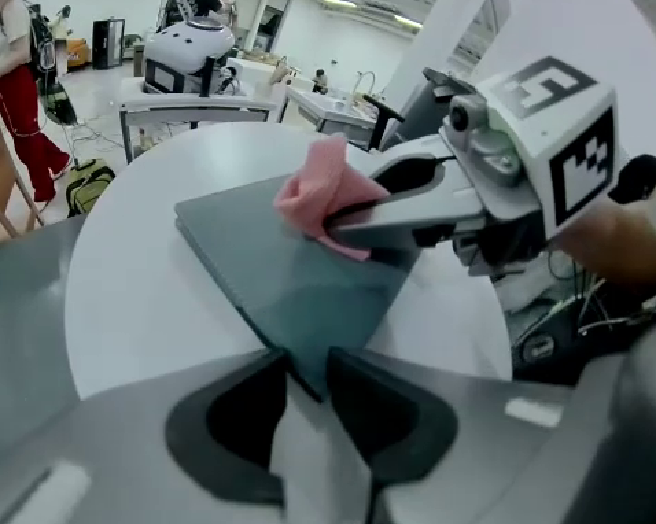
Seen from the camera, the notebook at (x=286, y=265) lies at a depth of thirteen centimetres.
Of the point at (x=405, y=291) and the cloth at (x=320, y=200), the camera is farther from the point at (x=405, y=291).
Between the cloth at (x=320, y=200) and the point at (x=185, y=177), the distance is thirteen centimetres.
